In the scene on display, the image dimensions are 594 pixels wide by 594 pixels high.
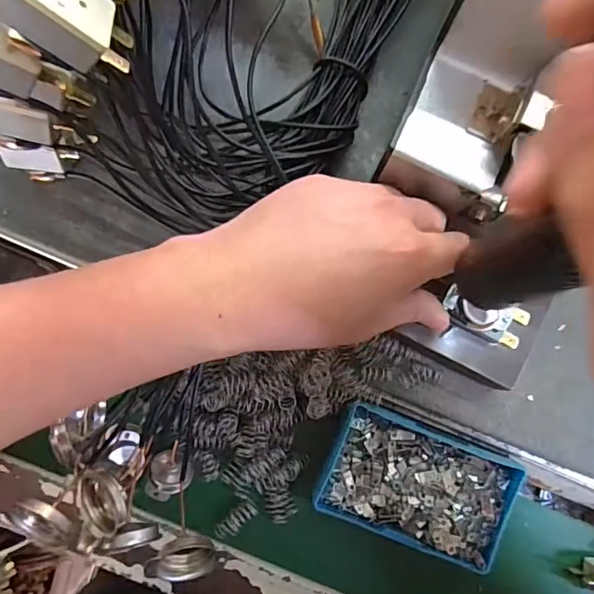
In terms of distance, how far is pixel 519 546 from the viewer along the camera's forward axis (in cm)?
32.6

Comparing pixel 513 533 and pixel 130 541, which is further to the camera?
pixel 513 533

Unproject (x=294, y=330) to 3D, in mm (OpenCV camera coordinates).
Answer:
(-1, 15, 218)

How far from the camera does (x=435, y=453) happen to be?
31.8 centimetres

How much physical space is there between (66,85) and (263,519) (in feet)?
0.867

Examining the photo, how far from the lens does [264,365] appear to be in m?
0.296

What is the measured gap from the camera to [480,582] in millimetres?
322

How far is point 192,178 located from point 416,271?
0.444ft

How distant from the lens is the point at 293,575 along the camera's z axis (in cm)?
31.6

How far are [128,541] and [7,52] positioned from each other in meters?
0.207

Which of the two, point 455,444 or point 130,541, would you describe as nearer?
point 130,541

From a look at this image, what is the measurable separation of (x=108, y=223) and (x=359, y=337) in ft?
0.562

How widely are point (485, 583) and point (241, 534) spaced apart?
0.532 ft

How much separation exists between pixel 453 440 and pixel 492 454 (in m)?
0.025

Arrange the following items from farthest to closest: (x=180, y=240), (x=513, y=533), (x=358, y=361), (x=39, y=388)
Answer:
(x=513, y=533), (x=358, y=361), (x=180, y=240), (x=39, y=388)

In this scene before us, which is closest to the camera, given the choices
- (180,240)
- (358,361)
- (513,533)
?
(180,240)

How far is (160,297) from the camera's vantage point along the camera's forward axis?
0.647 ft

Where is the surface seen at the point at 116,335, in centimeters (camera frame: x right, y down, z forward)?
(-6.8, 1.5, 19.3)

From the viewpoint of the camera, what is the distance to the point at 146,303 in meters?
0.195

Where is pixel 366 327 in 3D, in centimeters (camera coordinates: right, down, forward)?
(3.3, 1.5, 24.4)

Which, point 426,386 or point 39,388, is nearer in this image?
point 39,388

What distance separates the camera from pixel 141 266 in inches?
7.93

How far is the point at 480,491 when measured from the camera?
12.33 inches
